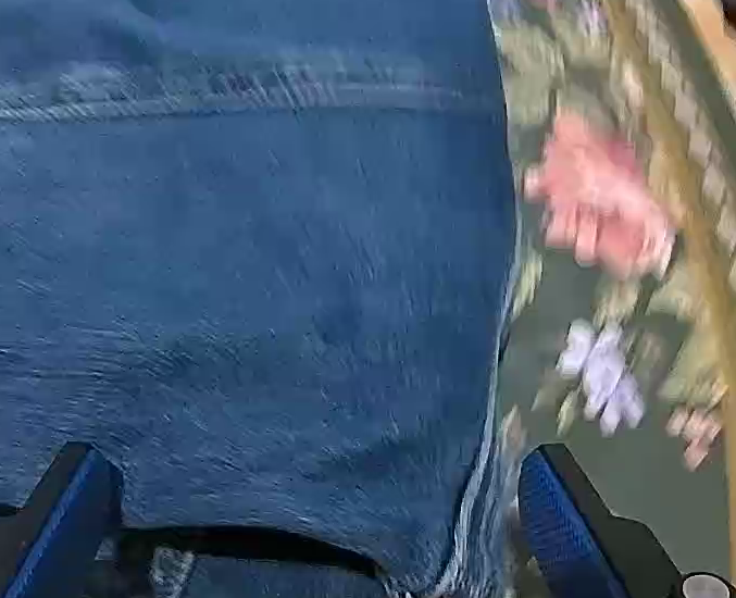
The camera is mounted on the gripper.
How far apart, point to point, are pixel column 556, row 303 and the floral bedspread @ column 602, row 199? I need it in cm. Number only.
4.2
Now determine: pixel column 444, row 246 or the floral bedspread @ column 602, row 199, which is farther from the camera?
floral bedspread @ column 602, row 199
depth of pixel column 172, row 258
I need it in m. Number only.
0.145
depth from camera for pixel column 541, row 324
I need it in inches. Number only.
6.8
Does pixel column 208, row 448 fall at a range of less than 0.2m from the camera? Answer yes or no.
yes
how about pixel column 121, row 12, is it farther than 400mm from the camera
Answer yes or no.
no
